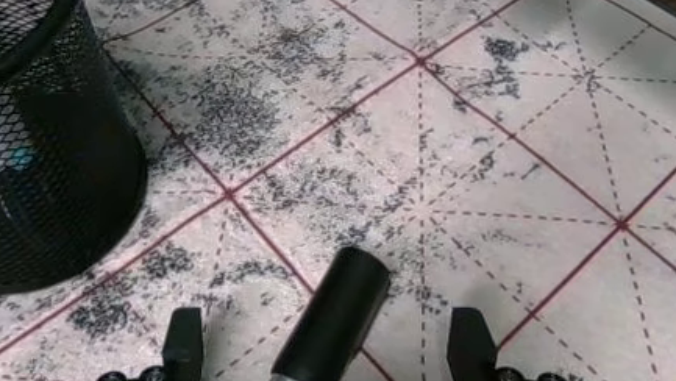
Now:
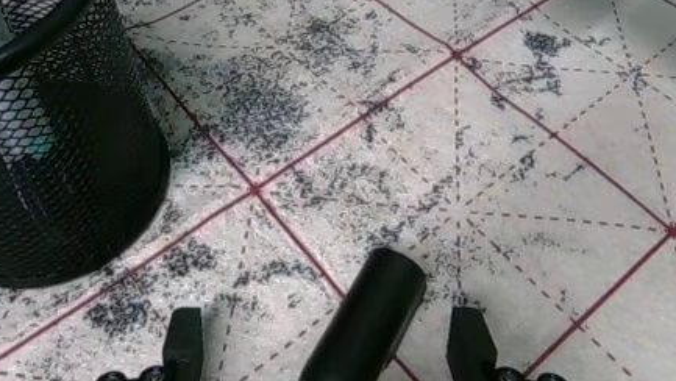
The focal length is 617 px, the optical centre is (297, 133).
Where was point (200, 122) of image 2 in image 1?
[176, 131]
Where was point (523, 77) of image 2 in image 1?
[484, 81]
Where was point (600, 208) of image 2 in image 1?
[554, 204]
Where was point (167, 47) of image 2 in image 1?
[144, 58]
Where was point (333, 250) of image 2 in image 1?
[303, 250]
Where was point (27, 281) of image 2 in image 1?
[11, 287]
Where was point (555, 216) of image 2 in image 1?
[512, 213]
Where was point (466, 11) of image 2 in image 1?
[429, 19]
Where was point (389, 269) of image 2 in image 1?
[356, 267]
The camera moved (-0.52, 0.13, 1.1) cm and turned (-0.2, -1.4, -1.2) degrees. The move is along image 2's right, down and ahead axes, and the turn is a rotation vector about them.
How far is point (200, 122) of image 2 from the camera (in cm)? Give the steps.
In image 1: (176, 131)
Lens distortion: small
With the camera's turn undone = (176, 131) rotated by (0.2, 1.4, 1.2) degrees = (192, 126)
Parallax in x = 192 - 200 = -8 px, too small to triangulate
Depth ≈ 23.2 cm
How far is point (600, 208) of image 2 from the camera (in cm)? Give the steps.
In image 1: (554, 204)
Lens distortion: small
With the camera's turn undone = (554, 204) rotated by (0.2, 1.4, 1.2) degrees = (570, 208)
Parallax in x = 570 - 600 = -30 px
Pixels from centre = 570 - 297 = 273 px
Depth = (focal length · move right - pixels from centre · move ahead) / parallax = (617 · (-0.52) - 273 · 1.1) / (-30) = (-320.84 - 300.3) / (-30) = -621.14 / (-30) = 20.7 cm
